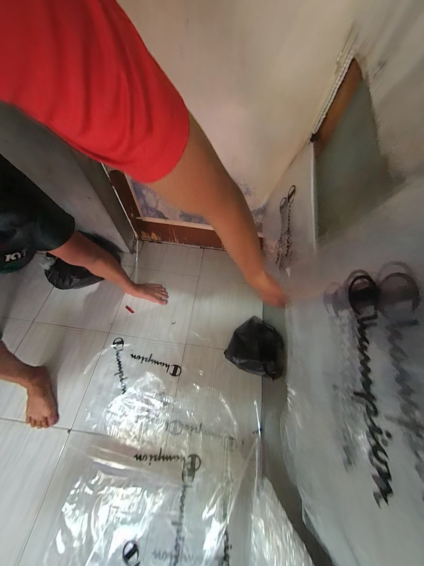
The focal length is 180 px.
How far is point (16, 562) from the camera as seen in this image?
53.0 centimetres

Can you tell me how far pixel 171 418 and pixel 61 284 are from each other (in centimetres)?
82.2

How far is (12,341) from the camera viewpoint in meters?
0.826

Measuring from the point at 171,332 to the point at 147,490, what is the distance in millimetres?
565

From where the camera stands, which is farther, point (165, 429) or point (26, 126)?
point (165, 429)

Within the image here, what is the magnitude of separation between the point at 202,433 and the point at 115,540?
15.91 inches

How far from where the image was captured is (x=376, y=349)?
235 mm

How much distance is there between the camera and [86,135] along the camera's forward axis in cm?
13.7

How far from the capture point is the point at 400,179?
0.817ft

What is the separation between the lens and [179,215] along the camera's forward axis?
0.974 meters

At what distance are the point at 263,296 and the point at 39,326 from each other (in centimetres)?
107.5

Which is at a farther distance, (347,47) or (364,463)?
(347,47)

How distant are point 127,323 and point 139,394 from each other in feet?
1.104

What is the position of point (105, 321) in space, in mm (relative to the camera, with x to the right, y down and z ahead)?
(-550, 198, 937)

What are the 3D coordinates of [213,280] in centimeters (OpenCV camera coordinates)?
(0.8, -1.5, 106.8)

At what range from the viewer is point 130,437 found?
2.376 ft

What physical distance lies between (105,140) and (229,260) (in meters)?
0.978

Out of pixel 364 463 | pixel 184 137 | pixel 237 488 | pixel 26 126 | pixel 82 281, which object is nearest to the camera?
pixel 184 137

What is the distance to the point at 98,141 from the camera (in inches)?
5.52

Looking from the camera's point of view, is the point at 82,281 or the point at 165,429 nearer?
the point at 165,429

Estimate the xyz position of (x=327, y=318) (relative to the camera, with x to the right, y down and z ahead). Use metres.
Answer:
(0.220, 0.068, 0.346)

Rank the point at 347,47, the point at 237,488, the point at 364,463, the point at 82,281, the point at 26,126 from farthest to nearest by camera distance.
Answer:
the point at 82,281 > the point at 237,488 > the point at 26,126 > the point at 347,47 > the point at 364,463

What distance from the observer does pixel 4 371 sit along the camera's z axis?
59.9cm
